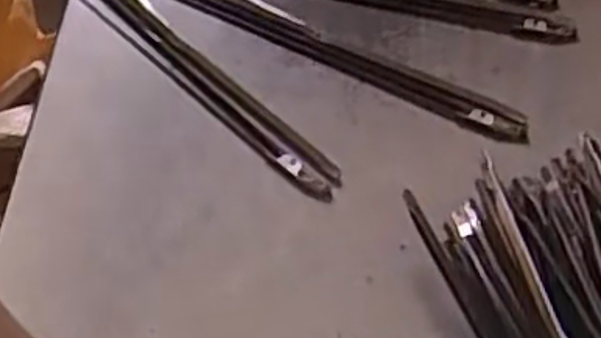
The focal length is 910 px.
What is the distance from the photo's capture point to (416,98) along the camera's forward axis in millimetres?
380

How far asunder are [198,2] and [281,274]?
13.6 cm

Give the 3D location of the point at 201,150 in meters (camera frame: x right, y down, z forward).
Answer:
(-0.039, -0.007, 0.359)

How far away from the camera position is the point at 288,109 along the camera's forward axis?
37.2cm

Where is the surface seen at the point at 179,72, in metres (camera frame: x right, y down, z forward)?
(-0.050, -0.040, 0.378)

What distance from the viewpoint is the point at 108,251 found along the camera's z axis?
0.337 metres

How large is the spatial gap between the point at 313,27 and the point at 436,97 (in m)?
0.061

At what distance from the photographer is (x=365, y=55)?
0.387m

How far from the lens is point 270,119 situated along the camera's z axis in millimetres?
368

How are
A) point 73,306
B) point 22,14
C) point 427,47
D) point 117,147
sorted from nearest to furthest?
point 73,306 → point 117,147 → point 427,47 → point 22,14

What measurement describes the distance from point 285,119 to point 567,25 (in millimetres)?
138

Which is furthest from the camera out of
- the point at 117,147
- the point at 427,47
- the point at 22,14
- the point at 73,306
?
the point at 22,14

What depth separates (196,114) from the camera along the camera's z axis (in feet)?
1.203

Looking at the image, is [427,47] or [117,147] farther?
[427,47]

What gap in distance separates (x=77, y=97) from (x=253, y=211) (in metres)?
0.089

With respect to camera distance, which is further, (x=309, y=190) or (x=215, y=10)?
(x=215, y=10)

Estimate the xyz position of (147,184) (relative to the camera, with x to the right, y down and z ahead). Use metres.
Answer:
(-0.059, 0.006, 0.351)

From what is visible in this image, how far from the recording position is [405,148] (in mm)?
363

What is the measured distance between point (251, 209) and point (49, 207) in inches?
3.04

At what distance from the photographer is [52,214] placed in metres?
0.343

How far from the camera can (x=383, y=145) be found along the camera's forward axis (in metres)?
0.364

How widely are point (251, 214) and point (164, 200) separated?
0.034 metres

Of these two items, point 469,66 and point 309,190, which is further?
point 469,66
